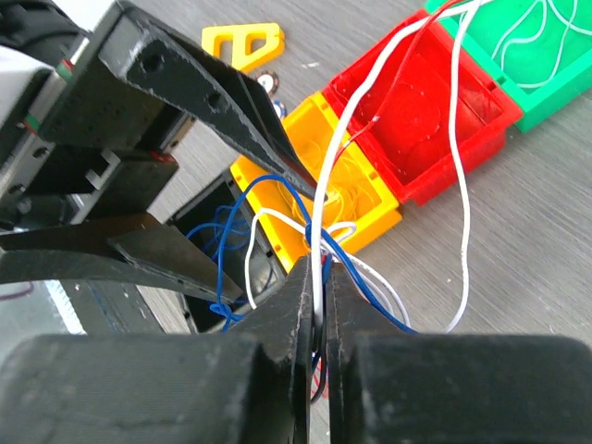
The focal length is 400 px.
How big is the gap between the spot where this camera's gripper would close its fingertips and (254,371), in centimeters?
11.1

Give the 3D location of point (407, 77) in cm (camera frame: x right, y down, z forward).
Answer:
(12.4, -16.1, 43.5)

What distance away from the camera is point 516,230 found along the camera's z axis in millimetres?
357

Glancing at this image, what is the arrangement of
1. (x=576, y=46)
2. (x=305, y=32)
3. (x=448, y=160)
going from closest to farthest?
(x=448, y=160) < (x=576, y=46) < (x=305, y=32)

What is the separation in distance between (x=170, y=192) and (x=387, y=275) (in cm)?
32.5

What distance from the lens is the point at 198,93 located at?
16.8cm

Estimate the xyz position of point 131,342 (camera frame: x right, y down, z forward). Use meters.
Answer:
(-0.014, 0.010, 0.035)

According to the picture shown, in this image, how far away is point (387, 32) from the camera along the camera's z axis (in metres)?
0.461

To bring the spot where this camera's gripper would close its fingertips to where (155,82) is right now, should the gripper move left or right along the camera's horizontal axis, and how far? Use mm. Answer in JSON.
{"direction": "left", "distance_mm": 62}

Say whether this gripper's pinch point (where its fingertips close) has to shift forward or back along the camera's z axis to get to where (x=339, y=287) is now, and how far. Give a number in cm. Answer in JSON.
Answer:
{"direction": "back", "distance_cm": 3.7}

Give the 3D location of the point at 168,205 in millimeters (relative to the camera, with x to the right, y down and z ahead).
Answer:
(-173, -22, 565)

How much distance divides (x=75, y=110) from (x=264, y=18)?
18.21 inches

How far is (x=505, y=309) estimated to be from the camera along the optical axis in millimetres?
349

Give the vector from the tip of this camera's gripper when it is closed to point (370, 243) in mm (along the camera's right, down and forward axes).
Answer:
(70, 6, 271)

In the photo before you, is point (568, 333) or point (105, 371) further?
point (568, 333)

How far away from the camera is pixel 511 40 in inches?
15.32

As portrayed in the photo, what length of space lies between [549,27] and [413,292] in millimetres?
296

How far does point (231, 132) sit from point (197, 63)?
0.033 meters

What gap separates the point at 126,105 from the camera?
0.177 meters

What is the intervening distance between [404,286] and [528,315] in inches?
4.50

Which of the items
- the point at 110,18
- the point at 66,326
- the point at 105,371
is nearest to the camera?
the point at 105,371

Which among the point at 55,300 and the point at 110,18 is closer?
the point at 110,18

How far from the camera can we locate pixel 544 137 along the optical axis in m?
0.360

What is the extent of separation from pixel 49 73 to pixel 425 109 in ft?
1.167

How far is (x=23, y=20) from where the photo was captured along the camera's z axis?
189 mm

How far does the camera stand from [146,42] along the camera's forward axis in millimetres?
141

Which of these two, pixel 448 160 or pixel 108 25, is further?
pixel 448 160
